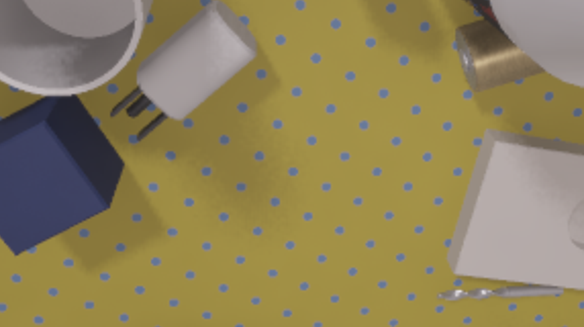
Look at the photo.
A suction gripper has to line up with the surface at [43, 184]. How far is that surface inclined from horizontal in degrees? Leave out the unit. 0
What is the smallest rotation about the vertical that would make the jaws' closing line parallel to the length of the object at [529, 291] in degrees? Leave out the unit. 3
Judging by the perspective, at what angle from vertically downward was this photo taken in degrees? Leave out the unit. 26
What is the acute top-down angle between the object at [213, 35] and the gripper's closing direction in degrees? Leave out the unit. 38
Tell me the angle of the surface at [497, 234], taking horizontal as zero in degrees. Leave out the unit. 0
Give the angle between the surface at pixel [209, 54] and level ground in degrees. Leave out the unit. 2
